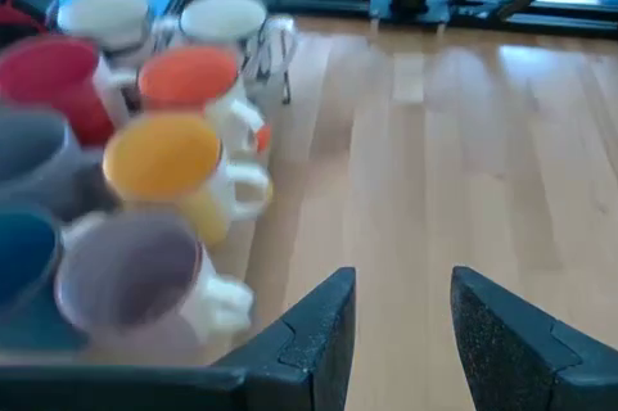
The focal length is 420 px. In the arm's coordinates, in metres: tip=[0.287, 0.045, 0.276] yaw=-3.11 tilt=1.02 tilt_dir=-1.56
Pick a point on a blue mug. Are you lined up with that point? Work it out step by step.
Blue mug: pixel (4, 242)
Spot straight below the gripper: below the picture
Gap right in the picture ≈ -0.249 m
Gap up in the picture ≈ 0.103 m
Picture right, in the arm's axes = (cos(yaw), sin(yaw)) = (cos(-3.11), sin(-3.11)) = (-1.000, -0.032)
Picture up, in the arm's axes = (-sin(yaw), cos(yaw)) = (0.032, -1.000)
Move = gap right × picture right + gap up × picture up = -0.249 × (-1.000, -0.032) + 0.103 × (0.032, -1.000) = (0.252, -0.095) m
New position = tip + move = (0.287, 0.045) + (0.252, -0.095) = (0.539, -0.050) m
Distance to move = √(0.252² + (-0.095)²) = 0.269 m
Lined up (within 0.02 m)? 0.269 ≥ 0.02, so no
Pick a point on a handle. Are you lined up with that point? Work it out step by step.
Handle: pixel (244, 111)
Spot straight below the gripper: below the picture
Gap right in the picture ≈ -0.109 m
Gap up in the picture ≈ 0.236 m
Picture right, in the arm's axes = (cos(yaw), sin(yaw)) = (cos(-3.11), sin(-3.11)) = (-1.000, -0.032)
Picture up, in the arm's axes = (-sin(yaw), cos(yaw)) = (0.032, -1.000)
Move = gap right × picture right + gap up × picture up = -0.109 × (-1.000, -0.032) + 0.236 × (0.032, -1.000) = (0.117, -0.233) m
New position = tip + move = (0.287, 0.045) + (0.117, -0.233) = (0.404, -0.188) m
Distance to move = √(0.117² + (-0.233)²) = 0.261 m
Lined up (within 0.02 m)? 0.261 ≥ 0.02, so no
